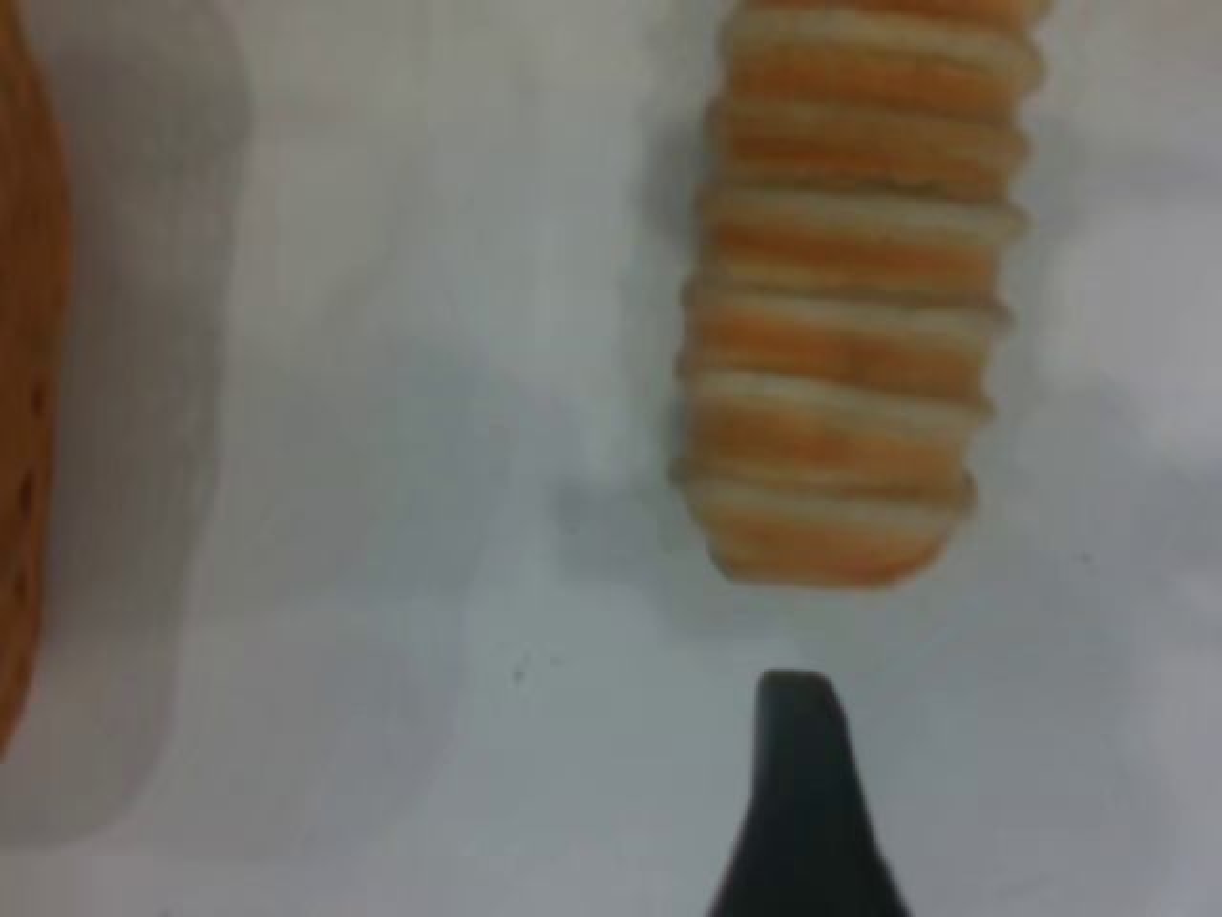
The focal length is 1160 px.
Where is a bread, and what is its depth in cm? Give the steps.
Pixel: (860, 220)
Endpoints: (697, 268), (997, 301)
Apparent size = √((997 - 697)² + (301 - 268)²) = 302 px
Physical size ≈ 5.6 cm
Depth = focal length · physical size / apparent size = 1160 · 5.6 / 302 = 21.5 cm
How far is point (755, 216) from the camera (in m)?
0.21
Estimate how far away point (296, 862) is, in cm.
27.3
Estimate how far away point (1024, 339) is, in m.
0.25
